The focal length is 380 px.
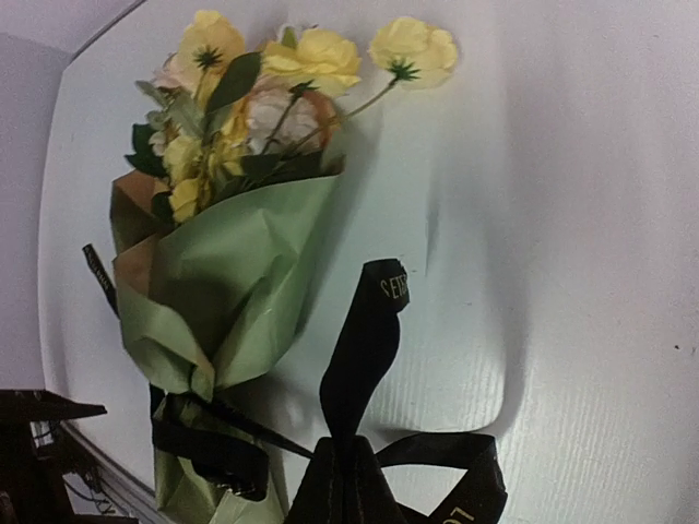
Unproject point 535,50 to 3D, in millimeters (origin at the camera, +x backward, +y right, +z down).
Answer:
(-200, 129, -141)

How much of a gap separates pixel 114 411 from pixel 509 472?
1.618 feet

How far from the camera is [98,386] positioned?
0.455 meters

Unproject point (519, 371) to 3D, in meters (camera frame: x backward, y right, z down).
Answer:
(-0.210, 0.110, 0.068)

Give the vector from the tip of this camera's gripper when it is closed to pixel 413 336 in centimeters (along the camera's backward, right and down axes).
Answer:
(-14.9, 4.5, -0.2)

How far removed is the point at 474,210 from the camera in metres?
0.224

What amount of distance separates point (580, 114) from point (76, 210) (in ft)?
2.084

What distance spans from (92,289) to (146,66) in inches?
12.45

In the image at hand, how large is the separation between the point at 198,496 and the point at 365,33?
408mm

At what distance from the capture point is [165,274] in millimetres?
249

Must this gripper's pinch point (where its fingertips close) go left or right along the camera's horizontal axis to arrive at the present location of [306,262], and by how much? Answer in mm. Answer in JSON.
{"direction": "left", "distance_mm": 23}

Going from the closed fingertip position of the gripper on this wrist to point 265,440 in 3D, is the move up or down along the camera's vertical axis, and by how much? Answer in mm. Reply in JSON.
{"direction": "down", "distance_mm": 77}

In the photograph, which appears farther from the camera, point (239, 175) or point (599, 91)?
point (239, 175)

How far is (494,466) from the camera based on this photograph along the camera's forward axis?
0.207 m

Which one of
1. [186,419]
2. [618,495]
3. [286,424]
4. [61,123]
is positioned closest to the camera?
[618,495]

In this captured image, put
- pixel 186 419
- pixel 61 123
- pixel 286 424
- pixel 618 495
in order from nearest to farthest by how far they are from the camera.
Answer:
1. pixel 618 495
2. pixel 186 419
3. pixel 286 424
4. pixel 61 123

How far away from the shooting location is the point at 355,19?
0.859 ft

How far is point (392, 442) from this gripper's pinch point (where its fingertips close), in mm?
176

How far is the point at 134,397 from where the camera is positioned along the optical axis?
405 millimetres

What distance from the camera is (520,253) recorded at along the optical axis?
0.211 meters

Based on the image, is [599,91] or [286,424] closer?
[599,91]

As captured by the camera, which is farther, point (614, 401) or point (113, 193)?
point (113, 193)

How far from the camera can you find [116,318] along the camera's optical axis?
0.418m

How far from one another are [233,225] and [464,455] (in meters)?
0.212

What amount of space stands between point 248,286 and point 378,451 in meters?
0.149

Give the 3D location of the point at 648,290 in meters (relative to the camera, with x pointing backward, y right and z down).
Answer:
(-0.172, 0.182, 0.017)

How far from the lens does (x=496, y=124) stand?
0.216 metres
